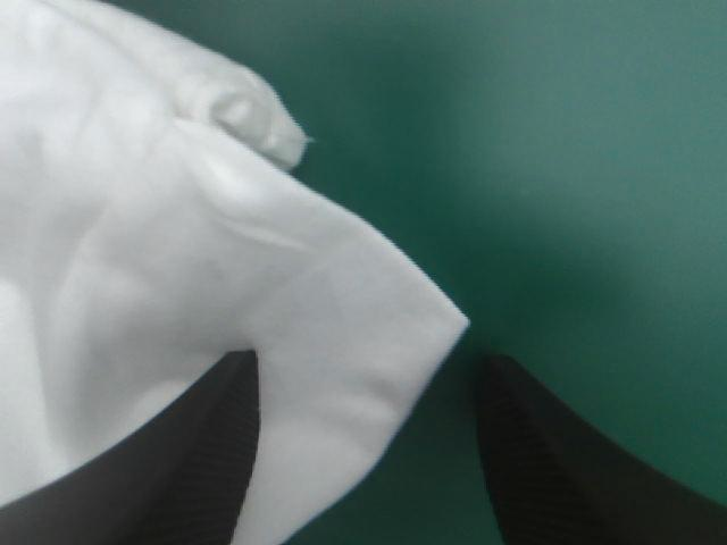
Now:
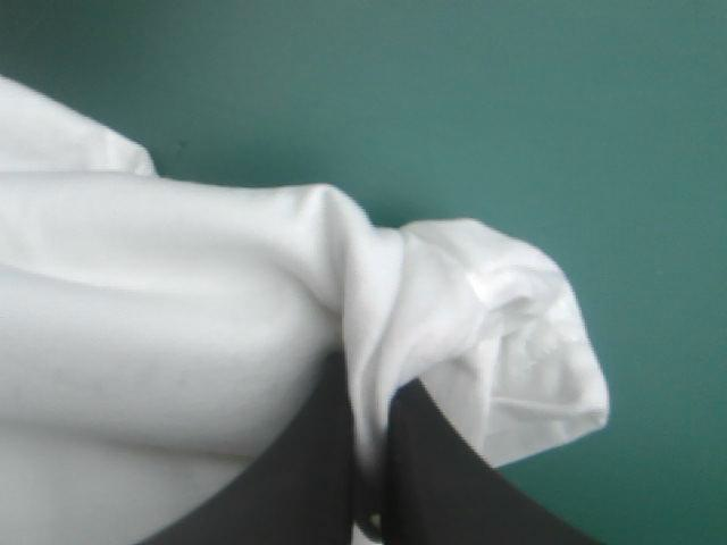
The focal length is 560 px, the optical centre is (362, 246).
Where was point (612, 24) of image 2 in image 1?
out of view
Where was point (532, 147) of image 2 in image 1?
[325, 45]
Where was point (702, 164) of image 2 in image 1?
[601, 23]
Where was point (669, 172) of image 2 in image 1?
[545, 45]
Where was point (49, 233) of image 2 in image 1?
out of view
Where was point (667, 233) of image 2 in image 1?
[549, 139]
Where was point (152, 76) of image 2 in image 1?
out of view
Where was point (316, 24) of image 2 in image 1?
out of view
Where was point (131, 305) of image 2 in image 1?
out of view
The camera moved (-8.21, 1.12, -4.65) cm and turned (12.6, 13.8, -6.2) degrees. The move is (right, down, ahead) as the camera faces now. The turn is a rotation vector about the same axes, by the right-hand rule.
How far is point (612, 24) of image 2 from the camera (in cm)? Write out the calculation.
Same point in image 1: out of view, so can't triangulate
Depth by eye ~ 16.6 cm
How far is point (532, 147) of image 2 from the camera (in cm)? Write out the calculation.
Same point in image 1: (325, 45)
Lens distortion: small
Corrected for the turn = (325, 45) rotated by (-12.6, -13.8, 6.2) degrees = (206, 161)
Disparity in x = 206 - 532 = -326 px
Pixels from centre = 206 - 362 = -156 px
Depth = (focal length * move right - pixels from centre * move ahead) / disparity = (560 * (-8.21) - (-156) * (-4.65)) / (-326) = (-4597.6 - 725.4) / (-326) = -5323 / (-326) = 16.3 cm
